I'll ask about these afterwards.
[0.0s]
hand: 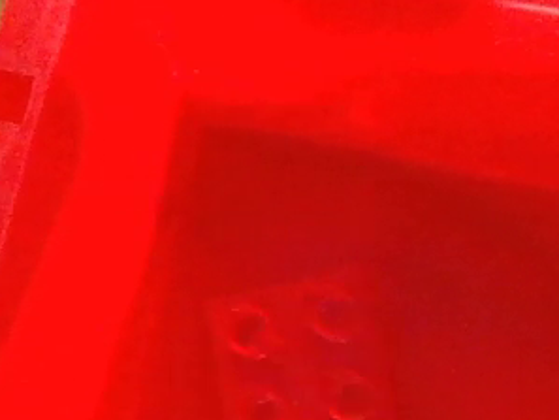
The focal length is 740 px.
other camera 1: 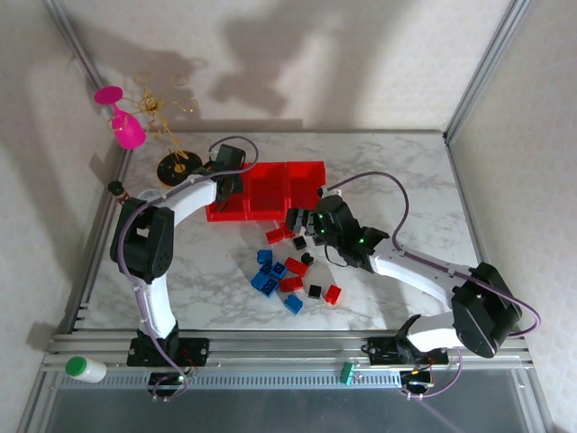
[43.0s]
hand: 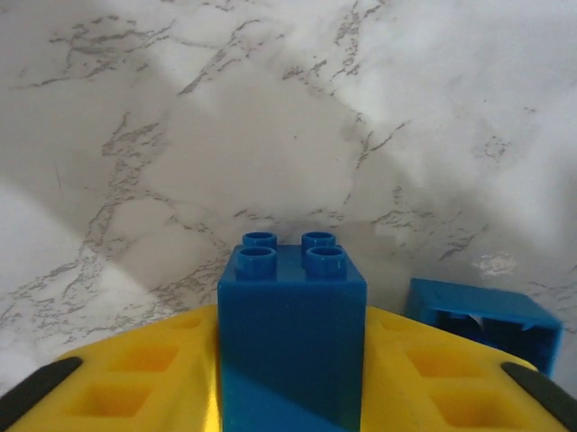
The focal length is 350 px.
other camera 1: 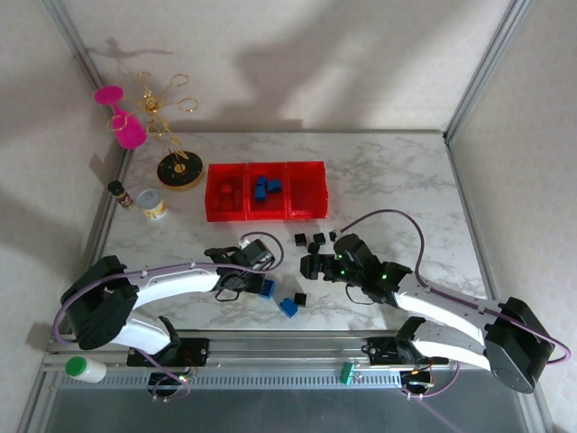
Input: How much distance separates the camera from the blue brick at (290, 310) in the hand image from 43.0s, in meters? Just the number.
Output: 0.077
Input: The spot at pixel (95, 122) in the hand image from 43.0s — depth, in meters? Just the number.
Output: 0.097
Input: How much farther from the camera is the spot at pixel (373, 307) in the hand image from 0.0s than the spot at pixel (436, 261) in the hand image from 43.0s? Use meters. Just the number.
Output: 0.059
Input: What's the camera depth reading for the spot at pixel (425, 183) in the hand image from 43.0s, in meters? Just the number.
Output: 0.103
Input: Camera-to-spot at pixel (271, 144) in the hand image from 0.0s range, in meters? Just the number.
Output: 0.172
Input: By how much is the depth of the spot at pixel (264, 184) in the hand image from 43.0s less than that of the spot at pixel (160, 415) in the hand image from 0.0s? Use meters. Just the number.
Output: 0.063
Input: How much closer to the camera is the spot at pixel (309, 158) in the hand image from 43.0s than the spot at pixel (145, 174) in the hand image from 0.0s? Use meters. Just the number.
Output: 0.045
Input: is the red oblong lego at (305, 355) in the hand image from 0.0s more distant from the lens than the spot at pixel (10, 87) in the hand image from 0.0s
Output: yes
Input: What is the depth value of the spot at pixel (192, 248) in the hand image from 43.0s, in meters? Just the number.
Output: 0.104
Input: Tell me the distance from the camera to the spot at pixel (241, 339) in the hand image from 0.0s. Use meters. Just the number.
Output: 0.167
